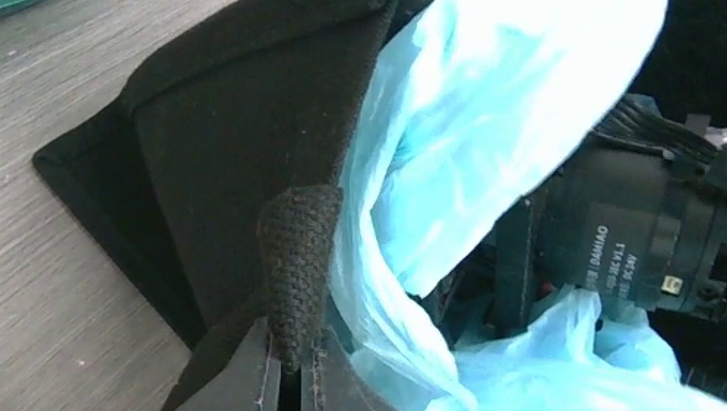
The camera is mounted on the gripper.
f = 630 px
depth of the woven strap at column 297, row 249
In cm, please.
roughly 11.9 cm

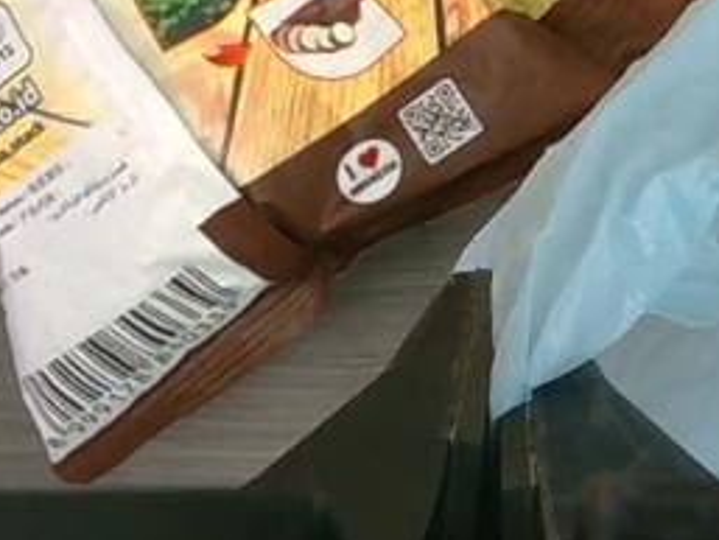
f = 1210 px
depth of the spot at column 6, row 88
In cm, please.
roughly 28.1 cm

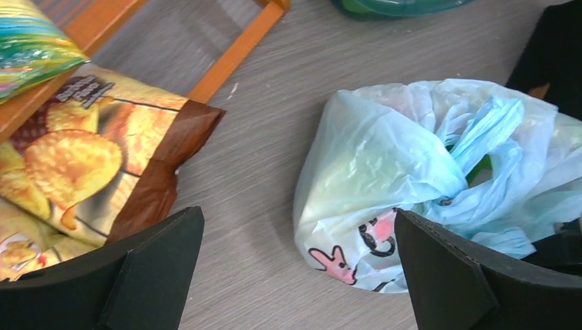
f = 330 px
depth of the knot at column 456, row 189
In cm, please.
roughly 27.4 cm

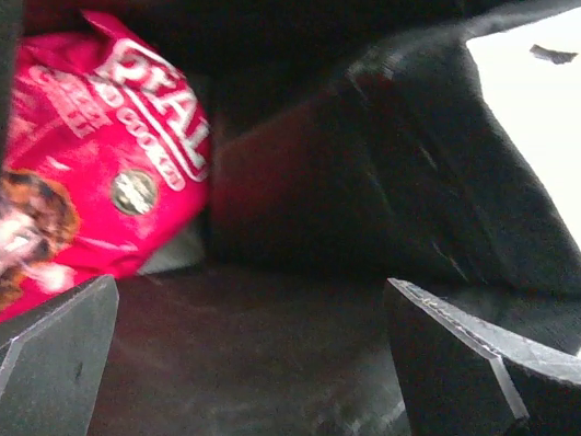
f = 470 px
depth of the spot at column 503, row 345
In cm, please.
roughly 9.3 cm

